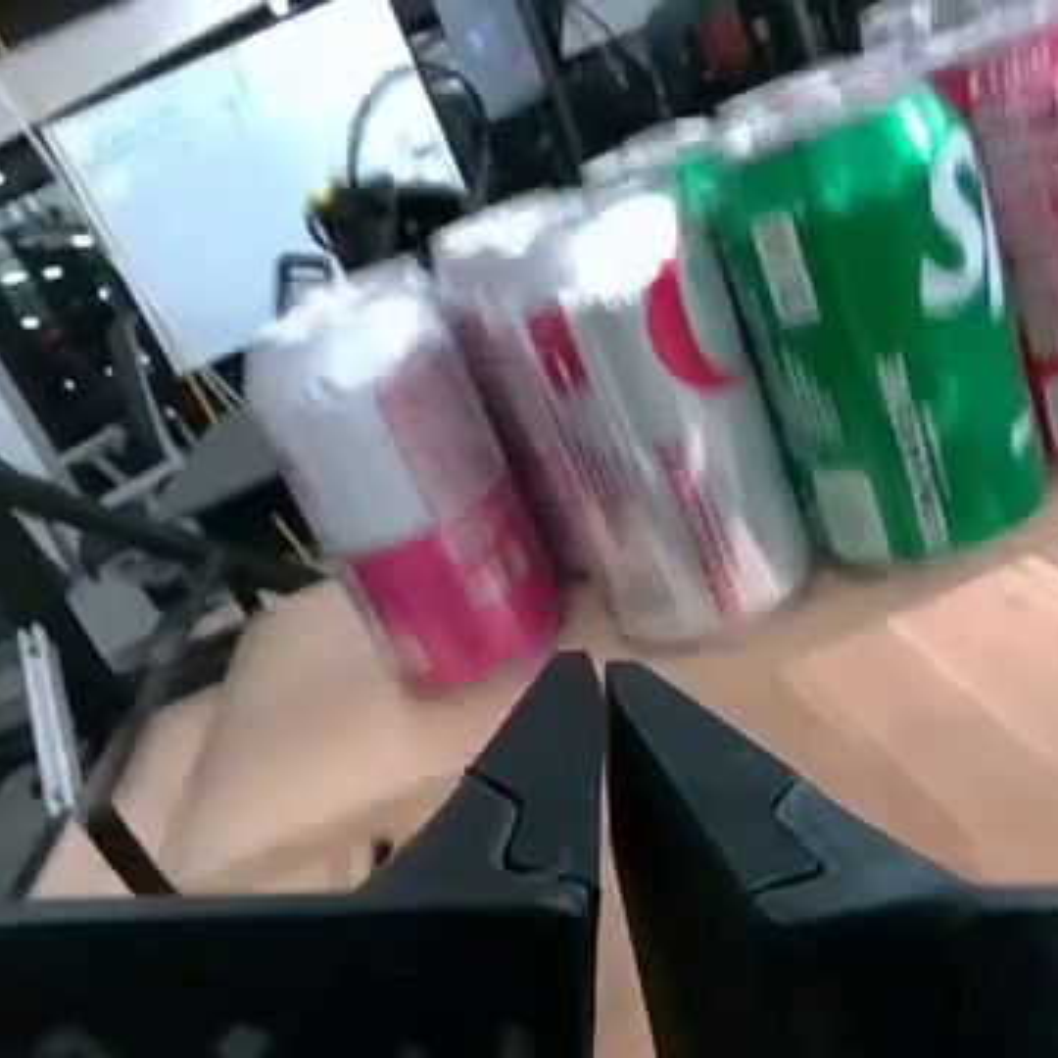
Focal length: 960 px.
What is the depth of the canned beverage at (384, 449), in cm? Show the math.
True size ≈ 12.5 cm
Opposite edges: (319, 297), (481, 675)
Apparent size = √((481 − 319)² + (675 − 297)²) = 411 px
Distance = focal length × true size / apparent size = 960 × 12.5 / 411 = 29.2 cm
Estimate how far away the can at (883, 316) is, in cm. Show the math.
True size ≈ 12.5 cm
Opposite edges: (811, 81), (956, 550)
Apparent size = √((956 − 811)² + (550 − 81)²) = 491 px
Distance = focal length × true size / apparent size = 960 × 12.5 / 491 = 24.4 cm
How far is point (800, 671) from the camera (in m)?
0.498
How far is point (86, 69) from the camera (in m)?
3.064
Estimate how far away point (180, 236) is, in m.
3.202
